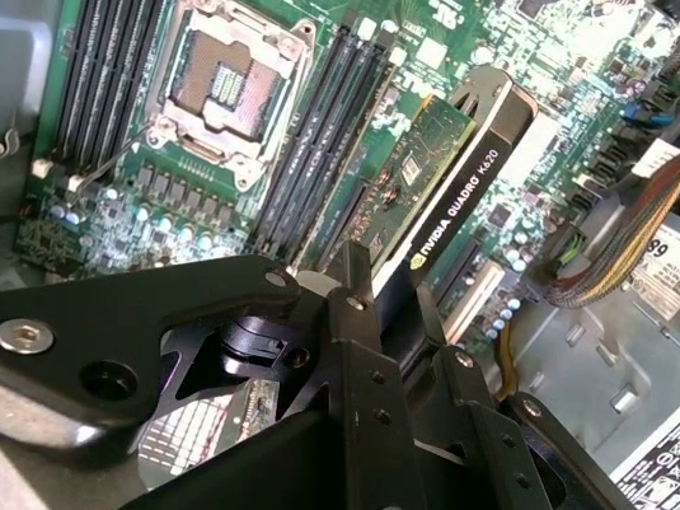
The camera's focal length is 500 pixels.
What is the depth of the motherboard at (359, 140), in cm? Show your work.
Real size: about 32.0 cm
Edges: (47, 85), (584, 181)
Size in the image = sqrt((584 - 47)^2 + (181 - 85)^2) = 546 px
Distance from the camera = focal length * real size / size in the image = 500 * 32.0 / 546 = 29.3 cm
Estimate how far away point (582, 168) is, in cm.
30.8
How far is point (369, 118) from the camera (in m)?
0.29
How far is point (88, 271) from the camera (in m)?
0.33
